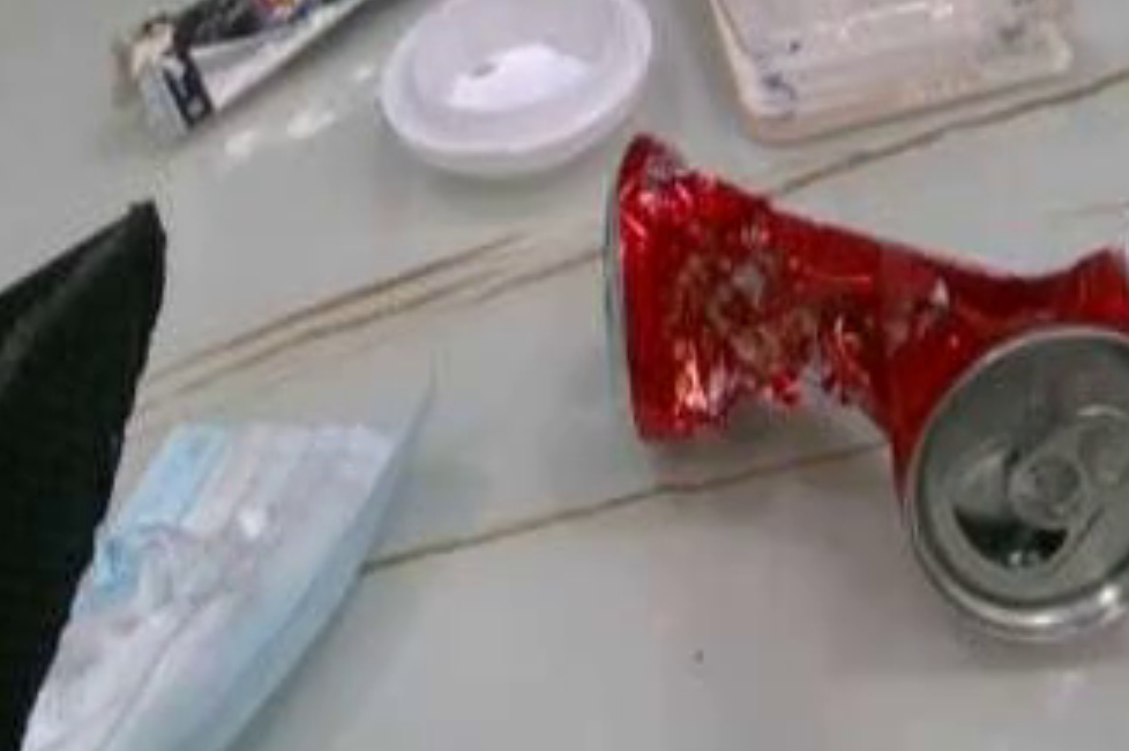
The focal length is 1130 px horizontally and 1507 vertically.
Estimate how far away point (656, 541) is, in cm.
26.0
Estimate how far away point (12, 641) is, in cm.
8.6
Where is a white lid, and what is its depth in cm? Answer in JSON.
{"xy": [517, 74], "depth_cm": 41.2}
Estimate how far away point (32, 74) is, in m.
0.493
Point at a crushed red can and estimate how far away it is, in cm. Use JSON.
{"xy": [1016, 403], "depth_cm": 20.7}
